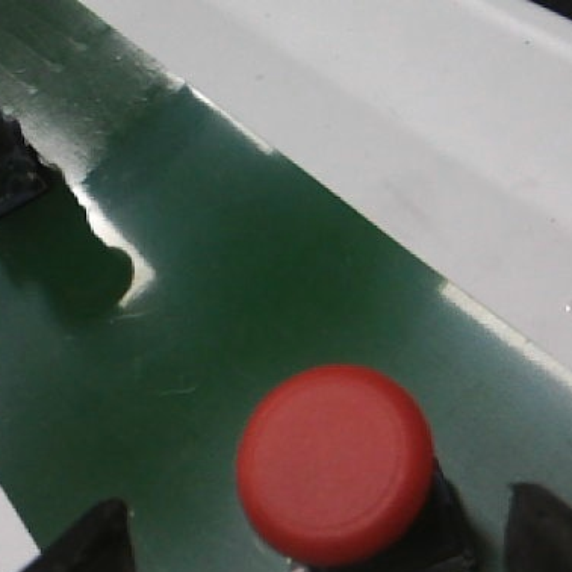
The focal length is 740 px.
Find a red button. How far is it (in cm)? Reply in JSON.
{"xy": [335, 465], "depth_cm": 14.9}
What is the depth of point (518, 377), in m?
0.213
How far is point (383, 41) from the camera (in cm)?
38.9
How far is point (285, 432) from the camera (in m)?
0.155
